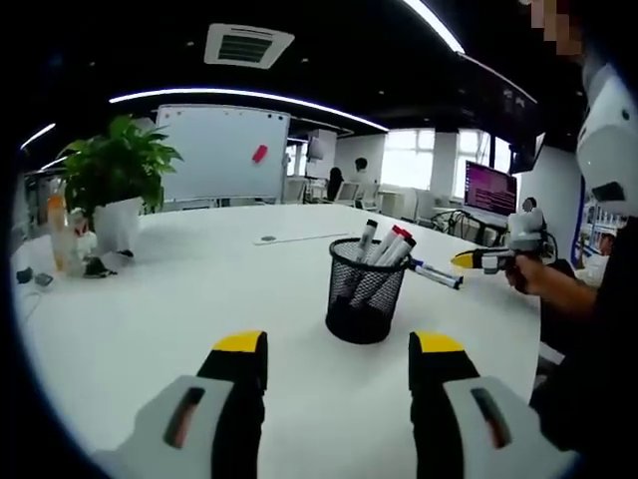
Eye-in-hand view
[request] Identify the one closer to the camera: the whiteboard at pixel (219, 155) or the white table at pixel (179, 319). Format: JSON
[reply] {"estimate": "white table"}
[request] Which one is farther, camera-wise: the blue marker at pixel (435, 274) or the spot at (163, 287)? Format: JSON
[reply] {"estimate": "blue marker at pixel (435, 274)"}
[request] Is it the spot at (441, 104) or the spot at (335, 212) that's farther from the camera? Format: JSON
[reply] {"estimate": "spot at (441, 104)"}
